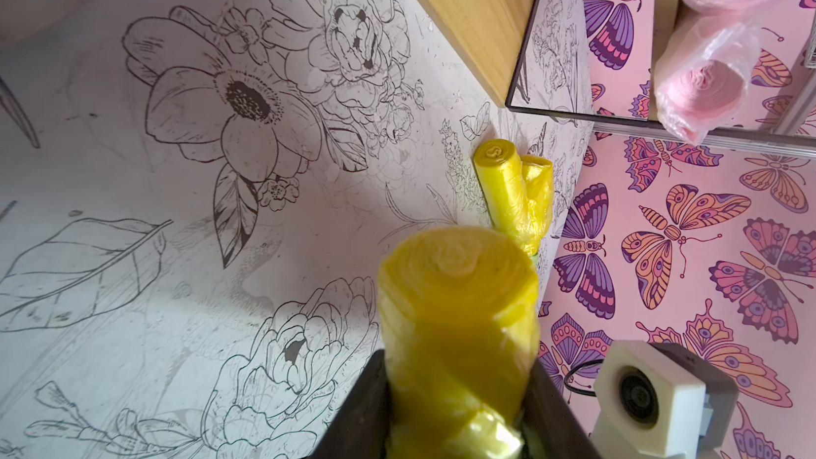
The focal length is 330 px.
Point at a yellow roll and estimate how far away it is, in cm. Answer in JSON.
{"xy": [457, 280], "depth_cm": 7.7}
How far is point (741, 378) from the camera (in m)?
0.657
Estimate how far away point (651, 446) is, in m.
0.132
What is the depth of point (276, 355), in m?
0.214
